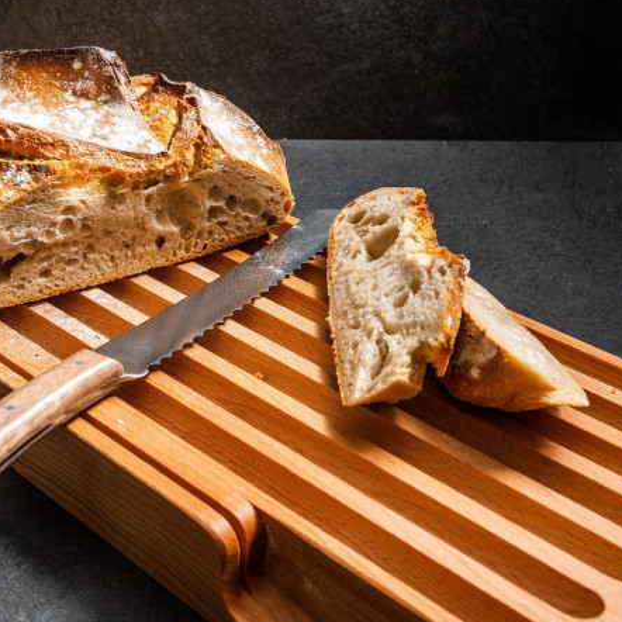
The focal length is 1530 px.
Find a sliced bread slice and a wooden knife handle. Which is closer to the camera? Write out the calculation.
Sliced bread slice: at (390, 297), depth ≈ 69.6 cm
Wooden knife handle: at (6, 434), depth ≈ 61.0 cm
Comparison: 61.0 < 69.6
Closer: wooden knife handle
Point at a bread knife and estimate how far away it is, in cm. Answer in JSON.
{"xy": [93, 375], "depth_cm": 65.5}
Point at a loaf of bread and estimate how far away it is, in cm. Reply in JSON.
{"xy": [30, 178], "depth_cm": 71.8}
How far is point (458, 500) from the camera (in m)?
0.62
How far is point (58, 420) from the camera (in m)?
0.64
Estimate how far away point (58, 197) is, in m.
0.73
